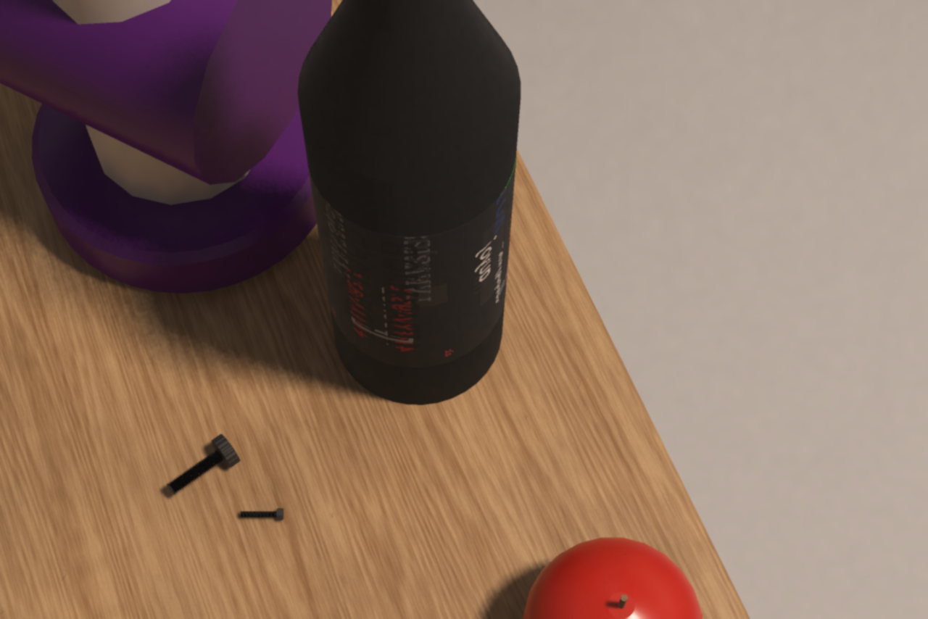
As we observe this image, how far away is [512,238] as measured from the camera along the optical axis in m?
0.694

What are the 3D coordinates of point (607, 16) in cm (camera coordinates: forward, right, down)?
(181.1, 17.4, -35.6)

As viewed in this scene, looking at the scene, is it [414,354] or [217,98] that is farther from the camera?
[414,354]

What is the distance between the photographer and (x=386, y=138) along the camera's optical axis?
1.571 feet

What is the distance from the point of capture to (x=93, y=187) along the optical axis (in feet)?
2.175

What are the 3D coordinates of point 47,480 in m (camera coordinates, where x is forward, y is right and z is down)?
(0.638, -0.178, 0.073)

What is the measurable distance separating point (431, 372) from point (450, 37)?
7.82 inches

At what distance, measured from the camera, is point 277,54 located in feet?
1.951

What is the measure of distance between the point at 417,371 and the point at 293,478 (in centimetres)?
7.3

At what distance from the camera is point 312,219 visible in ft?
2.242

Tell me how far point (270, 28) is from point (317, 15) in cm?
4.1

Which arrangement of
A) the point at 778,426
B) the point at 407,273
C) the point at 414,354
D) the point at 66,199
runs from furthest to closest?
the point at 778,426 > the point at 66,199 > the point at 414,354 > the point at 407,273

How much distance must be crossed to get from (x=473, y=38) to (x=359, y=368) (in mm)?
210

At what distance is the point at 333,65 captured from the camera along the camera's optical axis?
18.75 inches

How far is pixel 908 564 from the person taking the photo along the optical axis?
1506mm

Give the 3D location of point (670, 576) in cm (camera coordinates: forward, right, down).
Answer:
(56.4, 7.8, 10.1)

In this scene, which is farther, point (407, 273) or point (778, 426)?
point (778, 426)

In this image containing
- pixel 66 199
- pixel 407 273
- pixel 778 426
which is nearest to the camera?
pixel 407 273

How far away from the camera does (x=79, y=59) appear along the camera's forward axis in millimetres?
560

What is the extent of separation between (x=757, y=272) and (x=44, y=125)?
3.629ft

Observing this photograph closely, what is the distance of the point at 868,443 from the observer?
1.564 m

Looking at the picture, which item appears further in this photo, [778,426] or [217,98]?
[778,426]

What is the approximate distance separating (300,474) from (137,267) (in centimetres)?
11.7
